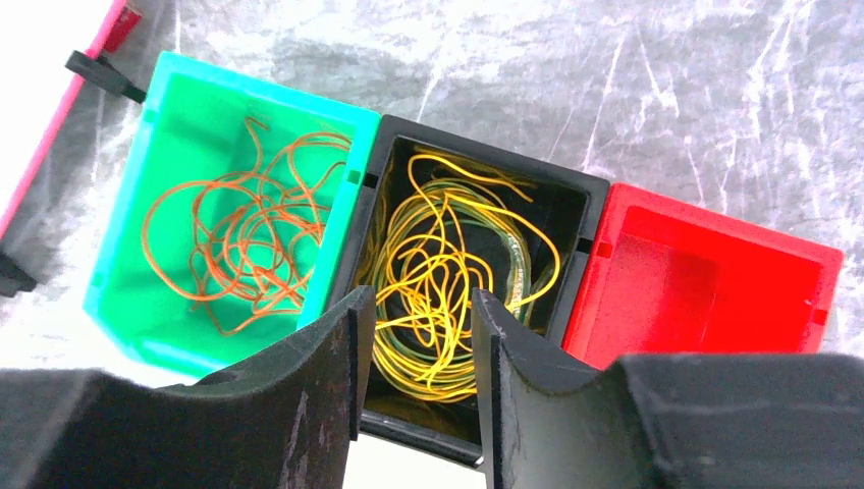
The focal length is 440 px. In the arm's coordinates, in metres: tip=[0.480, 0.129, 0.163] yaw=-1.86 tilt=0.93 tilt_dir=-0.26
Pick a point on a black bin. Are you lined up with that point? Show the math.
Black bin: pixel (433, 427)
Spot straight below the gripper: (438, 284)
Gap right in the image ≈ -0.001 m
Gap up in the image ≈ -0.083 m
Image right, in the arm's axes = (cos(yaw), sin(yaw)) = (cos(-1.86), sin(-1.86)) = (-0.285, -0.958)
Image up, in the arm's axes = (-sin(yaw), cos(yaw)) = (0.958, -0.285)
Move = gap right × image right + gap up × image up = -0.001 × (-0.285, -0.958) + (-0.083) × (0.958, -0.285) = (-0.079, 0.025) m
Goal = tip + move = (0.480, 0.129) + (-0.079, 0.025) = (0.401, 0.154) m
Length of the move = √((-0.079)² + 0.025²) = 0.083 m
Lined up (within 0.02 m)? 0.083 ≥ 0.02, so no
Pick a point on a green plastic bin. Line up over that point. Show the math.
Green plastic bin: pixel (193, 145)
Spot straight below the gripper: (438, 284)
Gap right in the image ≈ -0.144 m
Gap up in the image ≈ 0.081 m
Image right, in the arm's axes = (cos(yaw), sin(yaw)) = (cos(-1.86), sin(-1.86)) = (-0.285, -0.958)
Image up, in the arm's axes = (-sin(yaw), cos(yaw)) = (0.958, -0.285)
Move = gap right × image right + gap up × image up = -0.144 × (-0.285, -0.958) + 0.081 × (0.958, -0.285) = (0.119, 0.115) m
Goal = tip + move = (0.480, 0.129) + (0.119, 0.115) = (0.599, 0.244) m
Length of the move = √(0.119² + 0.115²) = 0.165 m
Lined up already (within 0.02 m)? 0.165 ≥ 0.02, so no
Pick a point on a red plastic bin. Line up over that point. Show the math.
Red plastic bin: pixel (703, 284)
Spot straight below the gripper: (438, 284)
Gap right in the image ≈ 0.176 m
Gap up in the image ≈ -0.001 m
Image right, in the arm's axes = (cos(yaw), sin(yaw)) = (cos(-1.86), sin(-1.86)) = (-0.285, -0.958)
Image up, in the arm's axes = (-sin(yaw), cos(yaw)) = (0.958, -0.285)
Move = gap right × image right + gap up × image up = 0.176 × (-0.285, -0.958) + (-0.001) × (0.958, -0.285) = (-0.051, -0.168) m
Goal = tip + move = (0.480, 0.129) + (-0.051, -0.168) = (0.429, -0.039) m
Length of the move = √((-0.051)² + (-0.168)²) = 0.176 m
Lined up already (within 0.02 m)? 0.176 ≥ 0.02, so no
